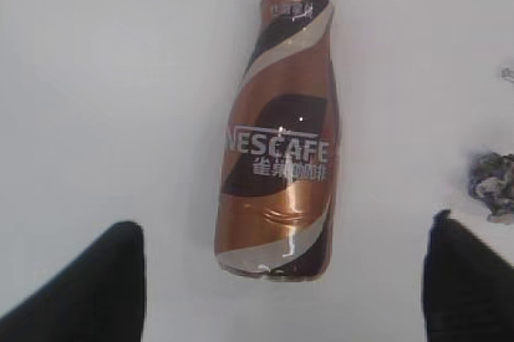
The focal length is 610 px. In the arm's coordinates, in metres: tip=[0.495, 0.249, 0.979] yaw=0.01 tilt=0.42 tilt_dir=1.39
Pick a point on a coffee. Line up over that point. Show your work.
Coffee: pixel (283, 136)
Spot straight below the gripper: (250, 187)
Offset right in the image: about 0.015 m
Offset up in the image: about 0.024 m
Image right, in the arm's axes = (cos(yaw), sin(yaw)) = (cos(0.01), sin(0.01)) = (1.000, 0.010)
Image up, in the arm's axes = (-sin(yaw), cos(yaw)) = (-0.010, 1.000)
Move = offset right * image right + offset up * image up = 0.015 * (1.000, 0.010) + 0.024 * (-0.010, 1.000) = (0.015, 0.024) m
New position = tip + move = (0.495, 0.249) + (0.015, 0.024) = (0.510, 0.273) m
Length of the move = sqrt(0.015^2 + 0.024^2) = 0.028 m
Lined up to begin with (within 0.02 m)? 0.028 >= 0.02, so no
